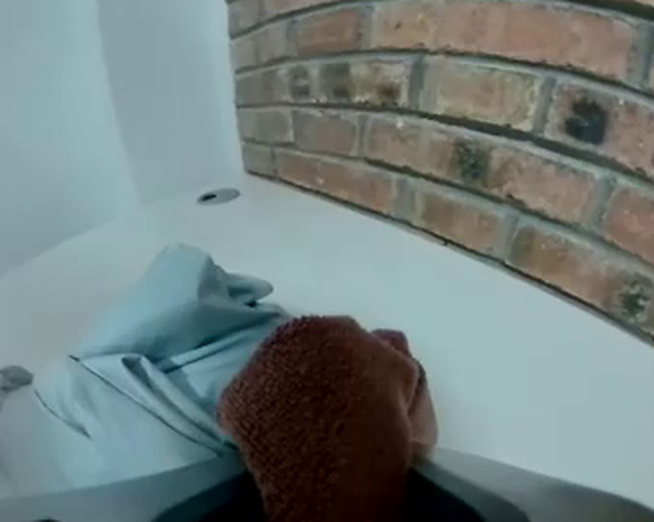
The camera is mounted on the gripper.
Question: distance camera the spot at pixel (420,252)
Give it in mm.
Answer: 303

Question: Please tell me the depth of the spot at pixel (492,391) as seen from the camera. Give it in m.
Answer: 0.165

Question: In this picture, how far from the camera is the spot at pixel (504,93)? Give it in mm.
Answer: 208

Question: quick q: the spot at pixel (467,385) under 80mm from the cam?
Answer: No

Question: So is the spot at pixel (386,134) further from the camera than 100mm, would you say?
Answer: Yes

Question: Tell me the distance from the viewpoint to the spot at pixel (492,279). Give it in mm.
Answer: 260

